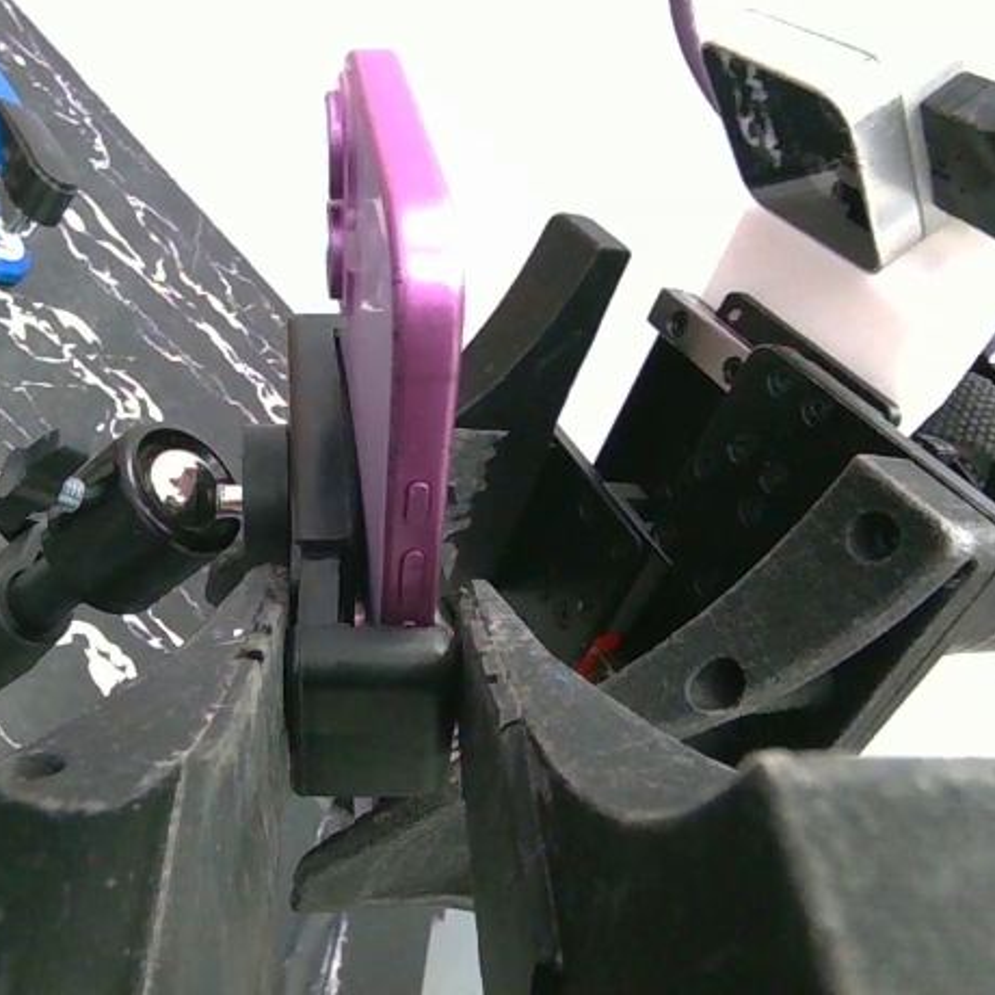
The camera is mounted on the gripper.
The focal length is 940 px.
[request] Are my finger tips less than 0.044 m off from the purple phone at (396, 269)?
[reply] no
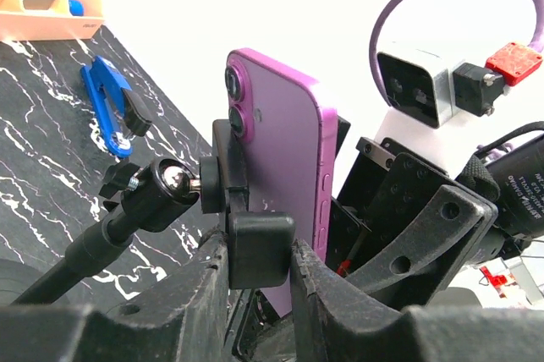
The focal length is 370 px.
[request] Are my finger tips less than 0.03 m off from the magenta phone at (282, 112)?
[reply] no
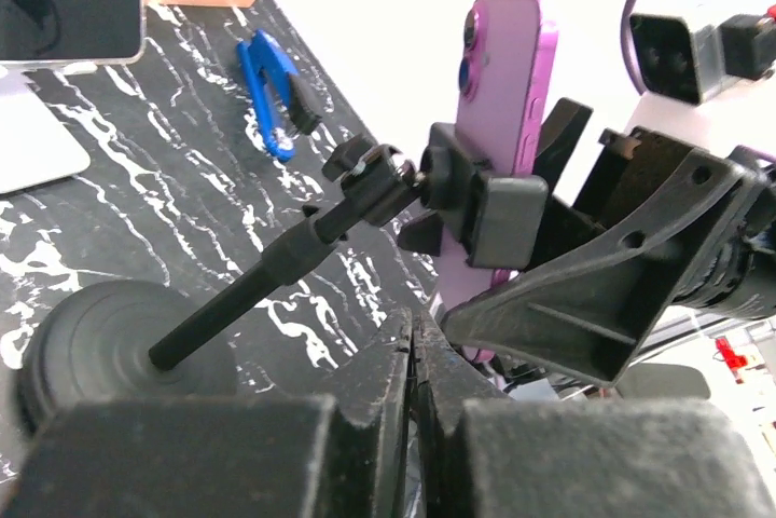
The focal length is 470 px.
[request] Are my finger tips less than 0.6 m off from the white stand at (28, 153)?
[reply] yes
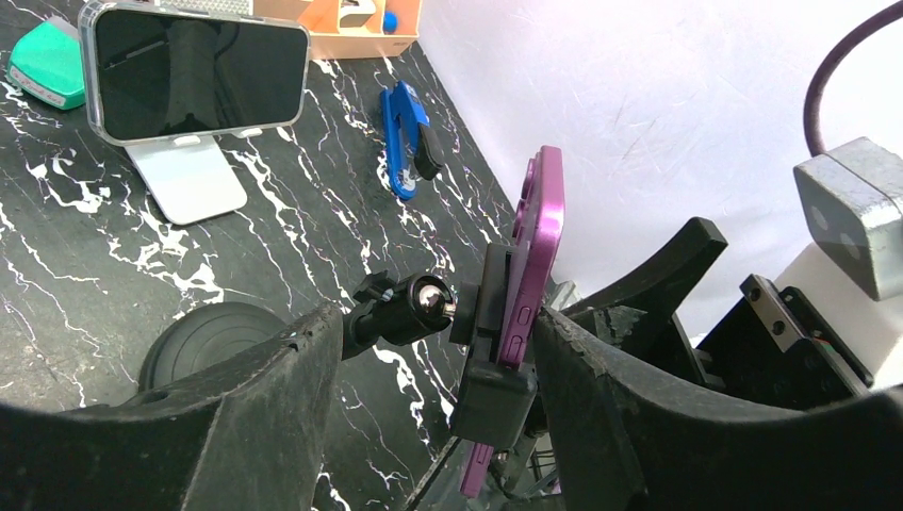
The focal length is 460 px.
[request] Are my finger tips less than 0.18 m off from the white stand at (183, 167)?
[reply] no
